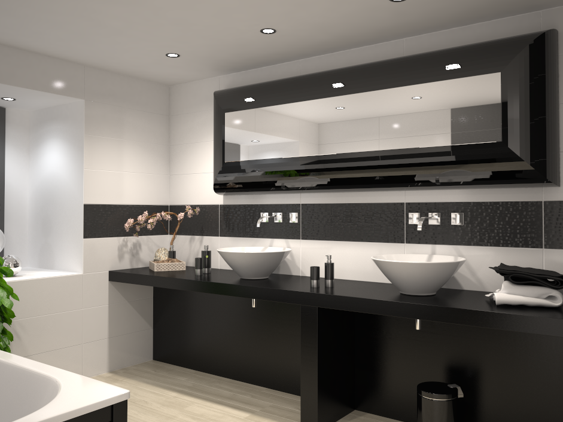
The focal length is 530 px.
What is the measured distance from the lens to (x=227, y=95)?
4257 millimetres

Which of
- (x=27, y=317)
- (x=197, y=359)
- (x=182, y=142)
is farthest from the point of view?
(x=182, y=142)

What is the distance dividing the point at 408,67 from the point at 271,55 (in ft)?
3.74

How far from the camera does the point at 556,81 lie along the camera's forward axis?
9.81 feet

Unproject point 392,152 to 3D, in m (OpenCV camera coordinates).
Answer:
(0.71, -0.37, 3.37)

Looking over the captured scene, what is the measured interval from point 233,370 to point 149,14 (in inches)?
107

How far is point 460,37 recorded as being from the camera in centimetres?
337

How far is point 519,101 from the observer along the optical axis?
9.60 ft

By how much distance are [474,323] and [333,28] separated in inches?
78.9

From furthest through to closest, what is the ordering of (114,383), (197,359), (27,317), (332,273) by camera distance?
(197,359) → (114,383) → (27,317) → (332,273)

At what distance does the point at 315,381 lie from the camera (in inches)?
128

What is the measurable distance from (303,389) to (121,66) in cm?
288

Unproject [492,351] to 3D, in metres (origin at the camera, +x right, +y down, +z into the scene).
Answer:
(1.22, 0.81, 3.08)

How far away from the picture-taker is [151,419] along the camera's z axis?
3451 millimetres

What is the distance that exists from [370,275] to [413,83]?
4.43 feet

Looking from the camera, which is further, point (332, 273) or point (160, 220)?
point (160, 220)

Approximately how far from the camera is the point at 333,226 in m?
3.93

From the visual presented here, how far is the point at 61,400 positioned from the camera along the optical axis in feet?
6.17

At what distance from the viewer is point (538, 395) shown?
2930mm

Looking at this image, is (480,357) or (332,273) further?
(332,273)

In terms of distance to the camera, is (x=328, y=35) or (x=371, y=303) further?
(x=328, y=35)

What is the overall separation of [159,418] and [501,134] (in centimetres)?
275

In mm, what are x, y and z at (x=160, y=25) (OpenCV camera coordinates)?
(-769, -1183, 3362)
